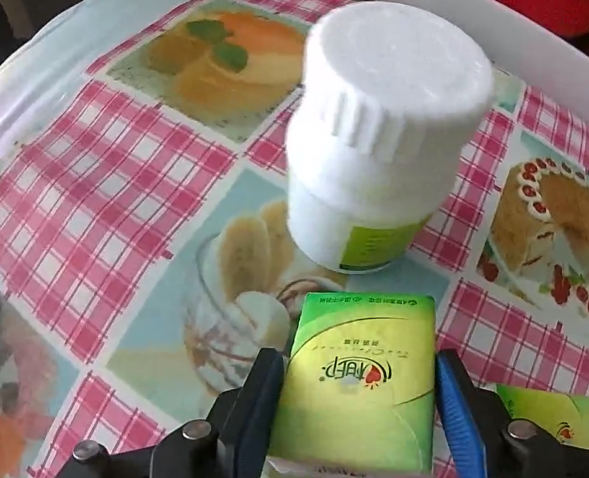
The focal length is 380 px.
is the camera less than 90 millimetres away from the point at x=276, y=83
No
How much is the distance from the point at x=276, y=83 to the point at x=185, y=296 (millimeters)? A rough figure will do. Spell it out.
One hundred thirty-three millimetres
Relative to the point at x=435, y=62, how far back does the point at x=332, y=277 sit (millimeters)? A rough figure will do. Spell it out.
Eighty-three millimetres
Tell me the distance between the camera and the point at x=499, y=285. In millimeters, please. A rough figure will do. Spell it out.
One hundred sixty-five millimetres
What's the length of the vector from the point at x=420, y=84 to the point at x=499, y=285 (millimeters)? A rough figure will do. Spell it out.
One hundred twenty-five millimetres
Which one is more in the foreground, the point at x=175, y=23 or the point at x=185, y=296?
The point at x=185, y=296
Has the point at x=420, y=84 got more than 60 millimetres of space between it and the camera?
Yes
